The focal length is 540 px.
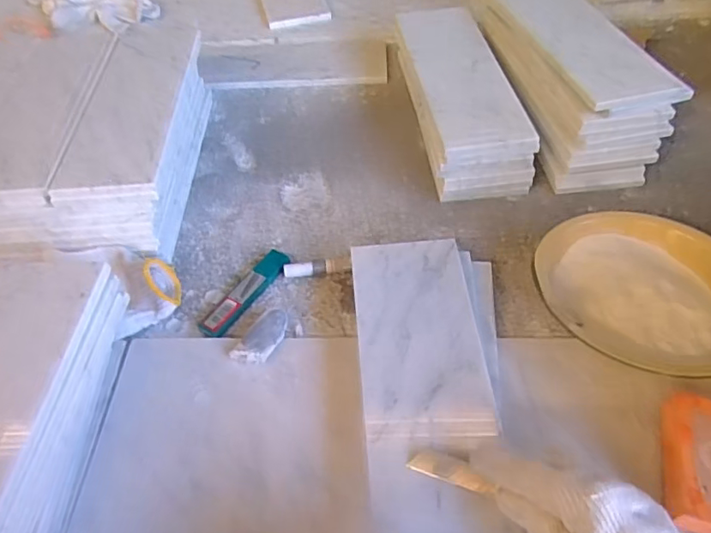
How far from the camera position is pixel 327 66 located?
0.823m

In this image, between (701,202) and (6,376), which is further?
(701,202)

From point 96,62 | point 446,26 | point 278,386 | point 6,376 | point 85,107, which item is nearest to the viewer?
point 6,376

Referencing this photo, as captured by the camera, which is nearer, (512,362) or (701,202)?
(512,362)

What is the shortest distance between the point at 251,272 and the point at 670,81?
1.651ft

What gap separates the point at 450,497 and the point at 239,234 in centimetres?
36.9

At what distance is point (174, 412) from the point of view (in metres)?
0.455

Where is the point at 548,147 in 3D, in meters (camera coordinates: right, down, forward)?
(0.231, -0.142, 0.641)

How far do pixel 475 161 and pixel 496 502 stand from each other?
1.188 ft

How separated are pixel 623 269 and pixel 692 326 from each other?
0.076 metres

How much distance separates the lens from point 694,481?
14.55 inches

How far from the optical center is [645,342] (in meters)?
0.461

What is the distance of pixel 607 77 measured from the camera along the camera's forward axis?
0.599 metres

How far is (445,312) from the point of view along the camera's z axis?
469 millimetres

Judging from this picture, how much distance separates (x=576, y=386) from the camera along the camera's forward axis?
0.458 metres

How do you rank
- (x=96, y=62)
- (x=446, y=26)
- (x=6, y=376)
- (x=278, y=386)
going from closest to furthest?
1. (x=6, y=376)
2. (x=278, y=386)
3. (x=96, y=62)
4. (x=446, y=26)

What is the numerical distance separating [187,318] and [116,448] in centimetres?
13.9

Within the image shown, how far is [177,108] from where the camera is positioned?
2.011 ft

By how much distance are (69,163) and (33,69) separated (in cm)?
22.8

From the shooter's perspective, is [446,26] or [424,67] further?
[446,26]

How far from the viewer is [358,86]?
788 mm

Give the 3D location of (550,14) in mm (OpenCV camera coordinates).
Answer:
(251, -325, 689)

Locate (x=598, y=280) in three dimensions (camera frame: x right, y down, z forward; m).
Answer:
(0.227, 0.013, 0.501)
